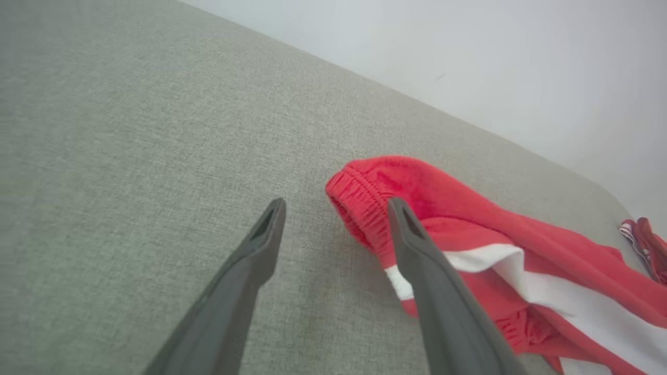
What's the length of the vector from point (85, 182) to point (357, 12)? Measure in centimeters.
approximately 49.4 cm
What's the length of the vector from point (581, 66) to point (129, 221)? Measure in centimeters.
approximately 77.2 cm
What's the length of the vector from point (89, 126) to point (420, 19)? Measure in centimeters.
approximately 52.1 cm
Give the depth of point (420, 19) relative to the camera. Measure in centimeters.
approximately 45.9 cm
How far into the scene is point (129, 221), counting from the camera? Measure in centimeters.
approximately 13.6 cm
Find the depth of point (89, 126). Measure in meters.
approximately 0.157 m
